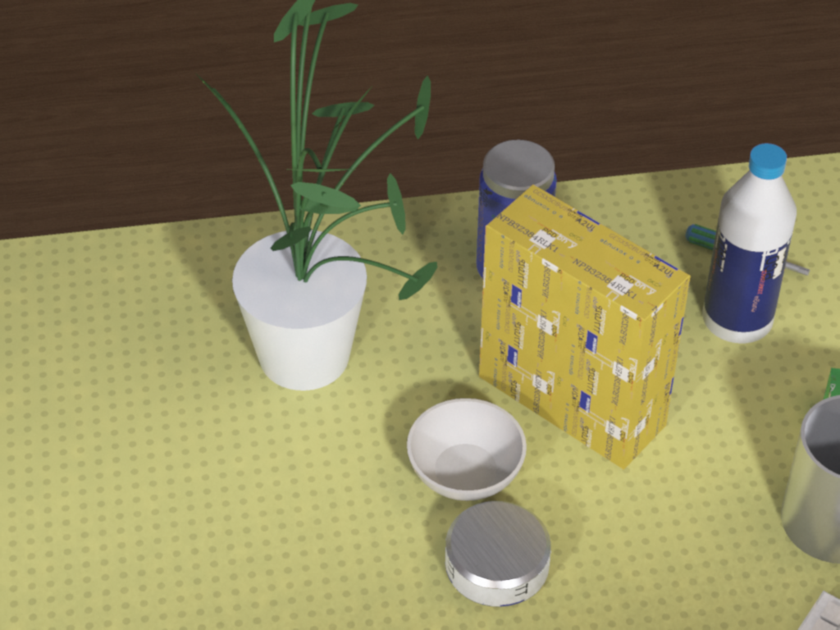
range to the can @ 497,554 (cm): 160
the bottle @ 750,250 ↔ the bowl @ 466,449 distance (cm): 30
depth of the surface at 465,437 (cm): 171
